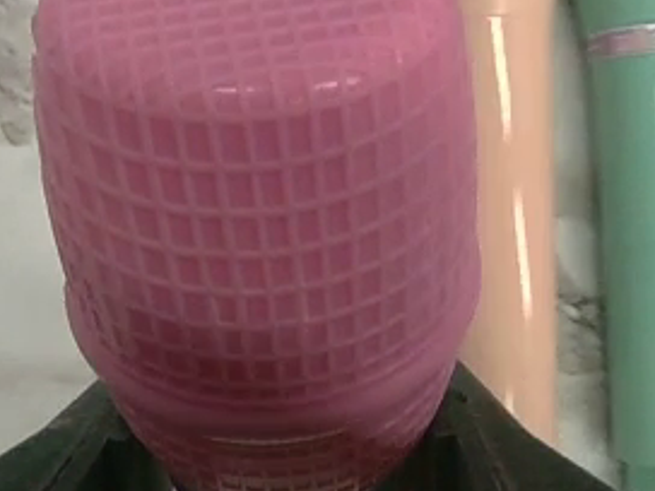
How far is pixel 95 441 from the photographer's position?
0.333ft

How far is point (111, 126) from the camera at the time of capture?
0.071 m

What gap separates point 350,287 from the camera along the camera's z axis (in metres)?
0.081

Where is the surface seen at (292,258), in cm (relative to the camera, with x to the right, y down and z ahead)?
(-0.3, 0.1, 7.7)

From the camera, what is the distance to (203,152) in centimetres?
7.0

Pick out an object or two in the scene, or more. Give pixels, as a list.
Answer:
- pink mesh-headed microphone (254, 196)

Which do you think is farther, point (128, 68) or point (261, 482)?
point (261, 482)

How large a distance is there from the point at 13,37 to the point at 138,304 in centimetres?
19.8

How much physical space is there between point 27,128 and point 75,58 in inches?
7.76

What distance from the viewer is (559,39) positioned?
12.65 inches

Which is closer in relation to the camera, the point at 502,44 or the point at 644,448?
the point at 502,44

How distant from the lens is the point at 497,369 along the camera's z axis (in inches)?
10.95

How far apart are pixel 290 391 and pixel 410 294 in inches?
0.56

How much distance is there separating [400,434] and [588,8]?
0.238m

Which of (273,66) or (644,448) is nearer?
(273,66)

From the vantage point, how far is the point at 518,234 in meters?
0.276

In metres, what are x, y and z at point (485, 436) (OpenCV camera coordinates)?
(0.017, 0.021, 0.102)

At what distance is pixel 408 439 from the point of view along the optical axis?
0.347 ft
